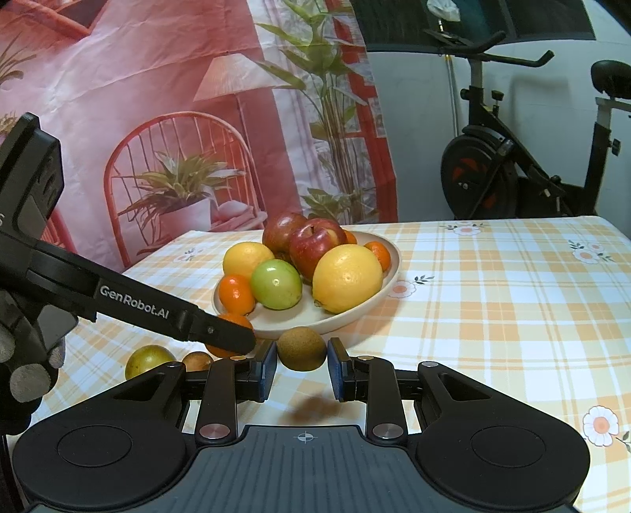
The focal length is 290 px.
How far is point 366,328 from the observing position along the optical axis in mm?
234

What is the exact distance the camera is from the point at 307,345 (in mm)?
138

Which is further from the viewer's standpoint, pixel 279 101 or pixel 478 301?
pixel 279 101

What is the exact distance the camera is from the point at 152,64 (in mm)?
528

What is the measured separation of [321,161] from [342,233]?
25.55 inches

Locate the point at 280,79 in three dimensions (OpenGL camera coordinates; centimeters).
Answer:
(-5.9, 56.0, -70.4)

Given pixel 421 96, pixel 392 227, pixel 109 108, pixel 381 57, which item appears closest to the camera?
pixel 392 227

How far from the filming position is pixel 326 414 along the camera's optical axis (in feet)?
0.556

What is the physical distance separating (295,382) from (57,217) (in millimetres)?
733

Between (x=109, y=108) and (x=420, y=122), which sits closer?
(x=109, y=108)

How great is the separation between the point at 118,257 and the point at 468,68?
175.4cm

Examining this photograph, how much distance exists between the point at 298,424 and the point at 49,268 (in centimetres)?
16.0

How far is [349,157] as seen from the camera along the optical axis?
0.885 m

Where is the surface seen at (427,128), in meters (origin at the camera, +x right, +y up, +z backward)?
(0.648, 0.763, -1.278)

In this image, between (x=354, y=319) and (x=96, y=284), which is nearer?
(x=96, y=284)

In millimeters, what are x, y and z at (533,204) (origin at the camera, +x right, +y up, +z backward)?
(885, 276, -842)

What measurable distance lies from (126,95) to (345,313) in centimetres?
73.7

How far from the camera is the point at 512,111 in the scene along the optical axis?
0.942 meters

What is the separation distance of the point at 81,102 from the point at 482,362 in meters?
0.883

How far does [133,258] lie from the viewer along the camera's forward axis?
2.248 feet

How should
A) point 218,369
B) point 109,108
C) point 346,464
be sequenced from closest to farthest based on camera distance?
1. point 346,464
2. point 218,369
3. point 109,108

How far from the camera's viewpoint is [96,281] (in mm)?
98

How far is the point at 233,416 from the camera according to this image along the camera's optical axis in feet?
0.211
